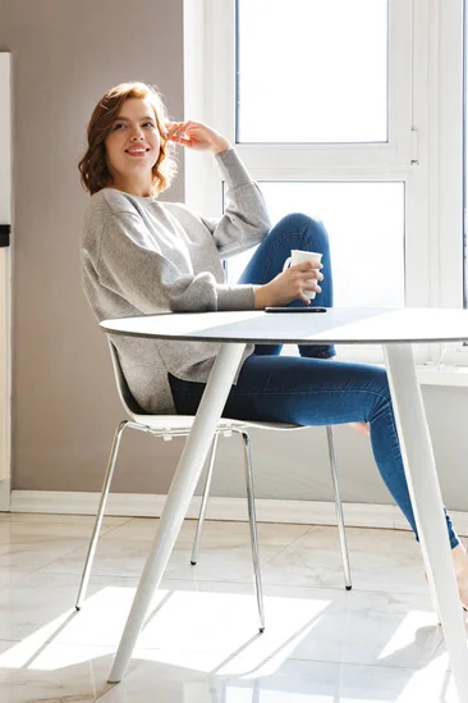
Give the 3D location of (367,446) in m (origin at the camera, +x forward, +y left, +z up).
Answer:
(3.71, -0.40, -0.29)

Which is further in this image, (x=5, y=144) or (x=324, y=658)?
(x=5, y=144)

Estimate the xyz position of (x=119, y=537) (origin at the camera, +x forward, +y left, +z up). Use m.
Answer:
(3.57, 0.33, -0.54)

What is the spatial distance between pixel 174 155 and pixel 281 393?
1.25 meters

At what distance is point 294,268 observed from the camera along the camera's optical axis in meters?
2.58

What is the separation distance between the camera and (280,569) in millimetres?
3208

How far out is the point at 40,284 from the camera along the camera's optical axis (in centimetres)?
382

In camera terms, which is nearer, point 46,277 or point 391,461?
point 391,461

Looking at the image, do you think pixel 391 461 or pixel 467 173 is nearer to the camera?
pixel 391 461

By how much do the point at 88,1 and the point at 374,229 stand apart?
3.63 ft

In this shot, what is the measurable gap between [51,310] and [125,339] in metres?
1.14

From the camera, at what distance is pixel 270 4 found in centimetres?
380

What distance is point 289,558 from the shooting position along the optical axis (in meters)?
3.32

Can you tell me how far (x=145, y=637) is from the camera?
262 centimetres

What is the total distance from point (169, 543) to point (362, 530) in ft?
4.83

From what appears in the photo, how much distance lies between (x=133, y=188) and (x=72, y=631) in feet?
3.52

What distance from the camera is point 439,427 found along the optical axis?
3.59 metres

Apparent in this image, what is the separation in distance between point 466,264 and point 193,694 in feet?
6.03

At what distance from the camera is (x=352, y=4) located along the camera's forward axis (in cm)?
372

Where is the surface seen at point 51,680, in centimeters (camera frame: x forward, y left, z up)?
(234, 35, -63)

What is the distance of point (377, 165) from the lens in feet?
12.2
